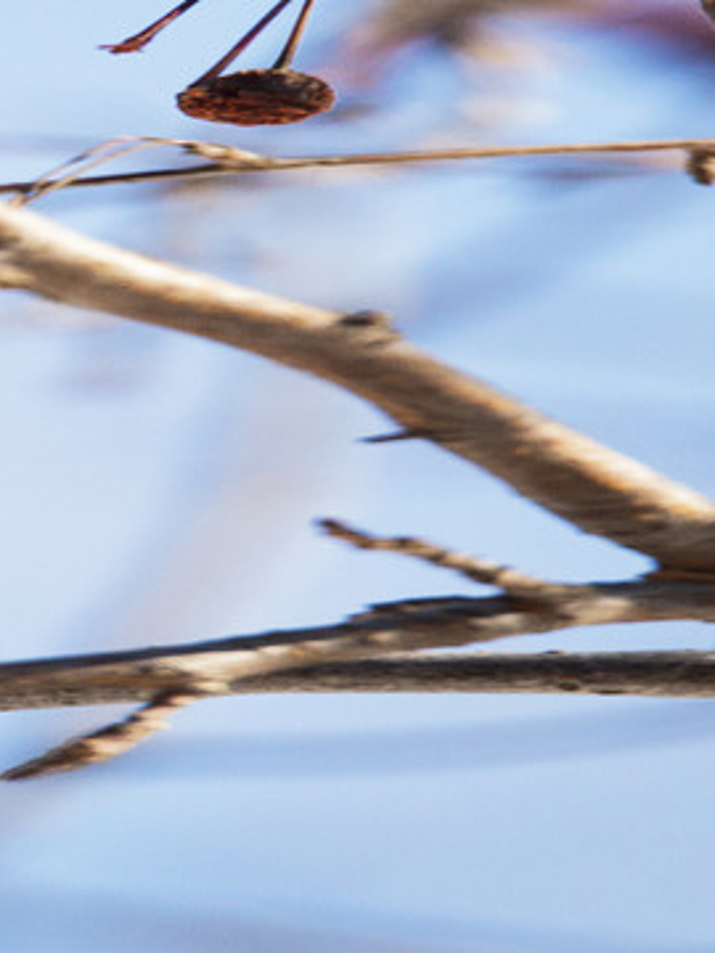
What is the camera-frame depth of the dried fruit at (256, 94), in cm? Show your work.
Edges: (176, 100), (336, 95)
Actual size parallel to the image plane ≈ 2.3 cm
Apparent size = sqrt((336 - 176)^2 + (100 - 95)^2) = 160 px
Focal length ≈ 27940 px
Depth = focal length * actual size / apparent size = 27940 * 2.3 / 160 = 401.6 cm
